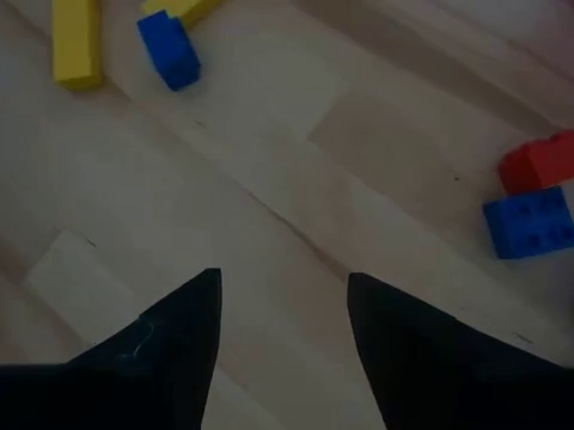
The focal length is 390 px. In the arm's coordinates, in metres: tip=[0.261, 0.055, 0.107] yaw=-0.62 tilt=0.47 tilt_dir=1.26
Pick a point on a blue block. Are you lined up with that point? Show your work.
Blue block: pixel (168, 49)
Where the gripper would land: (302, 265)
Error right in the picture ≈ -0.072 m
Error up in the picture ≈ 0.120 m
Picture right, in the arm's axes = (cos(yaw), sin(yaw)) = (cos(-0.62), sin(-0.62)) = (0.814, -0.581)
Picture up, in the arm's axes = (-sin(yaw), cos(yaw)) = (0.581, 0.814)
Move = error right × picture right + error up × picture up = -0.072 × (0.814, -0.581) + 0.120 × (0.581, 0.814) = (0.011, 0.140) m
Goal = tip + move = (0.261, 0.055) + (0.011, 0.140) = (0.272, 0.195) m
Distance to move = √(0.011² + 0.140²) = 0.140 m
Lined up (within 0.02 m)? 0.140 ≥ 0.02, so no
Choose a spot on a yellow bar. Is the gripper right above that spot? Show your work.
Yellow bar: pixel (78, 42)
Where the gripper would land: (302, 265)
Error right in the picture ≈ -0.138 m
Error up in the picture ≈ 0.138 m
Picture right, in the arm's axes = (cos(yaw), sin(yaw)) = (cos(-0.62), sin(-0.62)) = (0.814, -0.581)
Picture up, in the arm's axes = (-sin(yaw), cos(yaw)) = (0.581, 0.814)
Move = error right × picture right + error up × picture up = -0.138 × (0.814, -0.581) + 0.138 × (0.581, 0.814) = (-0.032, 0.193) m
Goal = tip + move = (0.261, 0.055) + (-0.032, 0.193) = (0.229, 0.248) m
Distance to move = √((-0.032)² + 0.193²) = 0.196 m
Lined up (within 0.02 m)? 0.196 ≥ 0.02, so no
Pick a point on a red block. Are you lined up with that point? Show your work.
Red block: pixel (550, 158)
Where the gripper would land: (302, 265)
Error right in the picture ≈ 0.122 m
Error up in the picture ≈ 0.054 m
Picture right, in the arm's axes = (cos(yaw), sin(yaw)) = (cos(-0.62), sin(-0.62)) = (0.814, -0.581)
Picture up, in the arm's axes = (-sin(yaw), cos(yaw)) = (0.581, 0.814)
Move = error right × picture right + error up × picture up = 0.122 × (0.814, -0.581) + 0.054 × (0.581, 0.814) = (0.131, -0.027) m
Goal = tip + move = (0.261, 0.055) + (0.131, -0.027) = (0.392, 0.028) m
Distance to move = √(0.131² + (-0.027)²) = 0.134 m
Lined up (within 0.02 m)? 0.134 ≥ 0.02, so no
